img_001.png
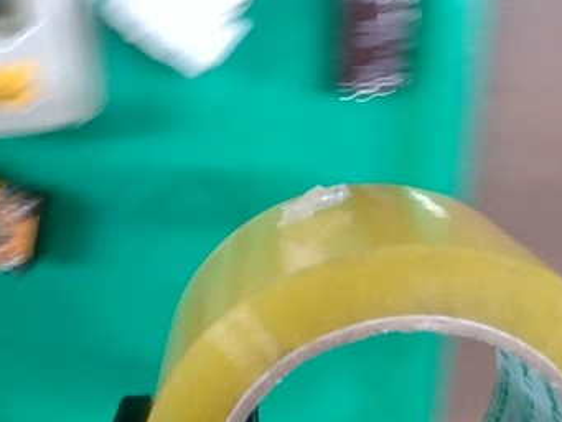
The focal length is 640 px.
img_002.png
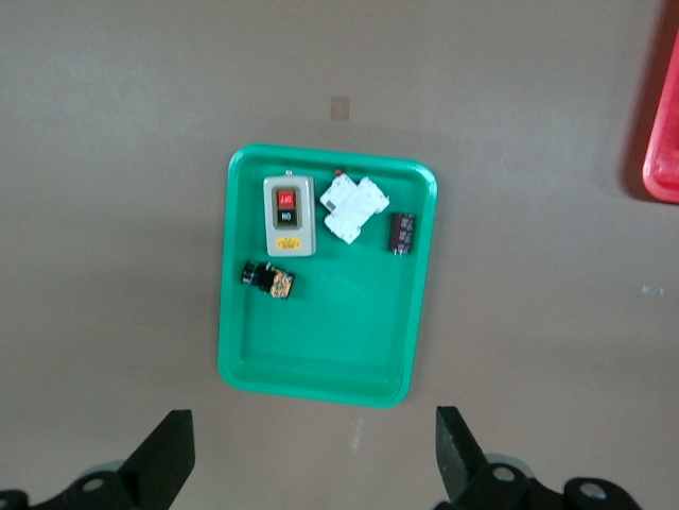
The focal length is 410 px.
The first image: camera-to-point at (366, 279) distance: 0.12 m
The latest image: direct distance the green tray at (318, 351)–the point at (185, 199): 0.28 m
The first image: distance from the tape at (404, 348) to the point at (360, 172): 0.08 m
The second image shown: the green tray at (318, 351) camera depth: 0.58 m
